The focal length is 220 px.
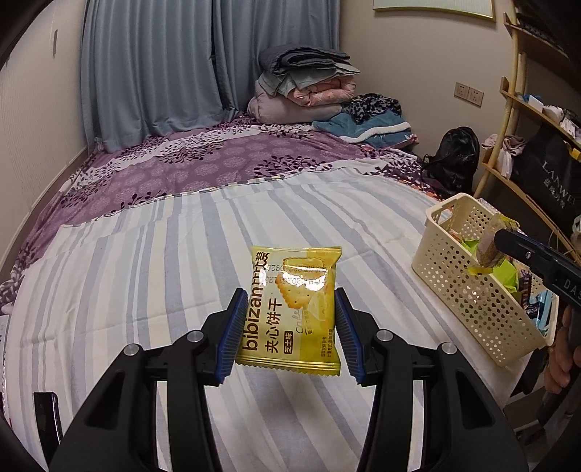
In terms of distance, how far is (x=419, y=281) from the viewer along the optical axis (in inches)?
12.14

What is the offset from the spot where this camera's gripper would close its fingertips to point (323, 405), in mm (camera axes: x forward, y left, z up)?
(53, -37, -141)

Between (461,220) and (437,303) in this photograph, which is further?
(461,220)

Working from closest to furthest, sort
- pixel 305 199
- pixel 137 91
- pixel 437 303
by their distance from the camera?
1. pixel 437 303
2. pixel 305 199
3. pixel 137 91

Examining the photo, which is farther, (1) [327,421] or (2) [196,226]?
(2) [196,226]

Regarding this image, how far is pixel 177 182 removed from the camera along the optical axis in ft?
2.320

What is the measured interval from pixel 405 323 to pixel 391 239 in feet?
0.560

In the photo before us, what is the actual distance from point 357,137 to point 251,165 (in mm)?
657

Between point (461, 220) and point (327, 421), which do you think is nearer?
point (327, 421)

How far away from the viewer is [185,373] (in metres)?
0.055

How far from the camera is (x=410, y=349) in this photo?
6.5cm

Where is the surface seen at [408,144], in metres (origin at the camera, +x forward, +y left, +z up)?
(1.104, -0.711, 0.552)

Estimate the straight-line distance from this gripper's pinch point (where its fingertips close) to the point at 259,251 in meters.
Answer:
0.032

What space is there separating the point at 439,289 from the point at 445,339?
0.080m

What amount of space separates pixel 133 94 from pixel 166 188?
884 mm

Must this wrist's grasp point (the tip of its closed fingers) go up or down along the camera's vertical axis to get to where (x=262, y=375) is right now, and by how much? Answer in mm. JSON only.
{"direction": "down", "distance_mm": 118}

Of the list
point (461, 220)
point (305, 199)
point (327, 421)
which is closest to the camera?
point (327, 421)

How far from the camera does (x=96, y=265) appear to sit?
32.2cm

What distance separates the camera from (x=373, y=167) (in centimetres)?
85.4

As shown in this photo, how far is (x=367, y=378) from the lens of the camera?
0.061 metres

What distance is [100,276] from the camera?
302 millimetres

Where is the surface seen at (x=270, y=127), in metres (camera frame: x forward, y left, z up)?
(1.201, 0.103, 0.646)

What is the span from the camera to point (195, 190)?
2.150ft

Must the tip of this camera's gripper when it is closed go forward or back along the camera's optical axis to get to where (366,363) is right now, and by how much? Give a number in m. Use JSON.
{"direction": "back", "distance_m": 0.066}

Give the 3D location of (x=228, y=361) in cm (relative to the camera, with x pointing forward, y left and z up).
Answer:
(7.4, 2.3, -4.7)

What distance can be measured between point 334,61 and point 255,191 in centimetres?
104.5

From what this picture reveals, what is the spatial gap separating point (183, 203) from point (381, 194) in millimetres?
545
